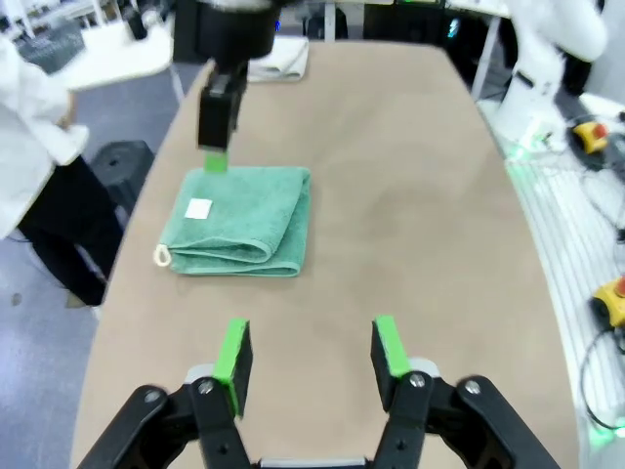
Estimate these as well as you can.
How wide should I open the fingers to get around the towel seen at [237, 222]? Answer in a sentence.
The width across the towel seen at [237, 222] works out to 19.1cm.
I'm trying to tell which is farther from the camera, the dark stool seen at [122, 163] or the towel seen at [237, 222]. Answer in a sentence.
Between the towel seen at [237, 222] and the dark stool seen at [122, 163], the one that lies farther from the camera is the dark stool.
